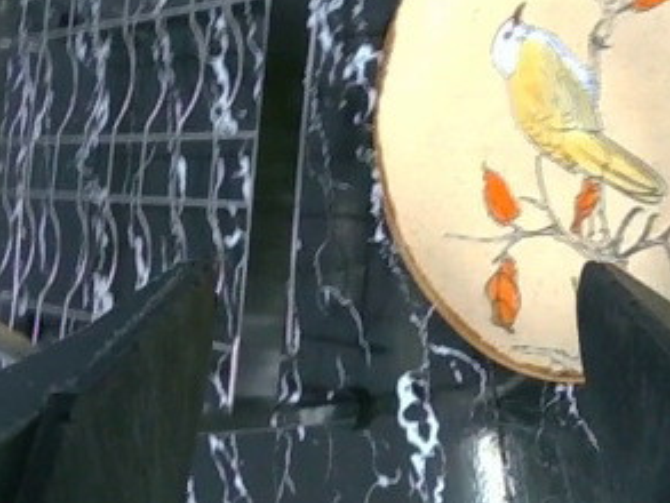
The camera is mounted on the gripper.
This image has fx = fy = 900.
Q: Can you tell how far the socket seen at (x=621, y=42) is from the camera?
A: Can't see any socket
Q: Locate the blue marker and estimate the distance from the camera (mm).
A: Not in the image
